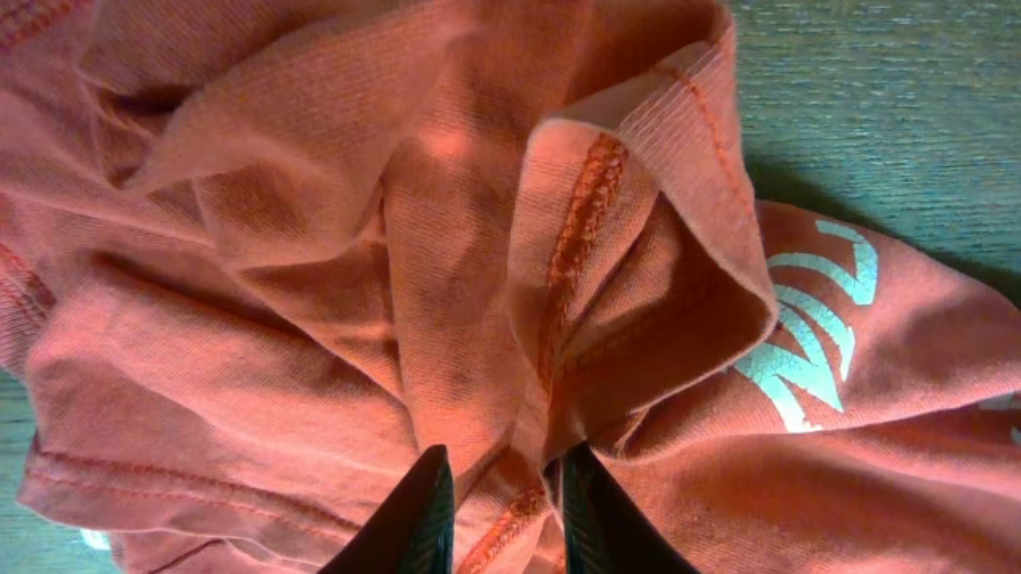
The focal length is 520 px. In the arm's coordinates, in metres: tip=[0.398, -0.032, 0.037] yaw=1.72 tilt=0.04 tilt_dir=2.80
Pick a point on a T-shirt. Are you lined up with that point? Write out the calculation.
T-shirt: pixel (391, 233)
Spot straight below the gripper: (506, 380)
Error right in the picture ≈ -0.025 m
Error up in the picture ≈ 0.034 m
Picture right, in the arm's axes = (cos(yaw), sin(yaw)) = (cos(1.72), sin(1.72)) = (-0.149, 0.989)
Picture up, in the arm's axes = (-sin(yaw), cos(yaw)) = (-0.989, -0.149)
Move = error right · picture right + error up · picture up = -0.025 · (-0.149, 0.989) + 0.034 · (-0.989, -0.149) = (-0.030, -0.030) m
Goal = tip + move = (0.398, -0.032) + (-0.030, -0.030) = (0.368, -0.062) m
Length of the move = √((-0.030)² + (-0.030)²) = 0.042 m
Lined up (within 0.02 m)? 0.042 ≥ 0.02, so no
